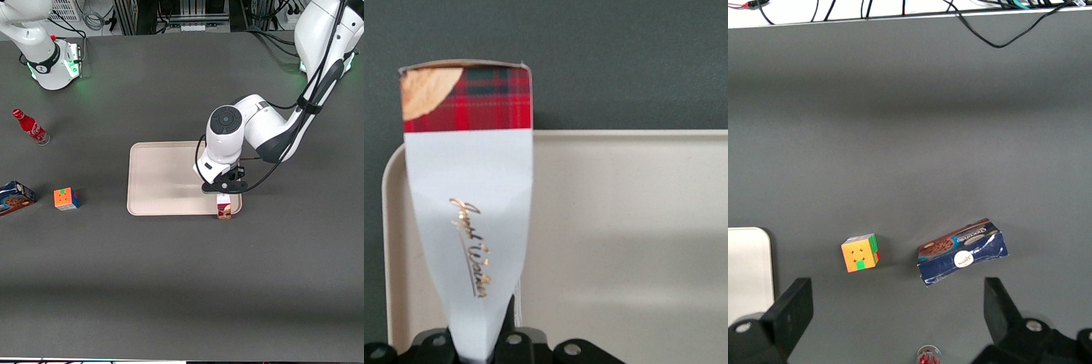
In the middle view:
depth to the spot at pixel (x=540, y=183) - 21.5 cm
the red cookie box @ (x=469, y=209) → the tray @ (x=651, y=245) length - 15.1 cm
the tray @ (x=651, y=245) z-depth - 22.3 cm
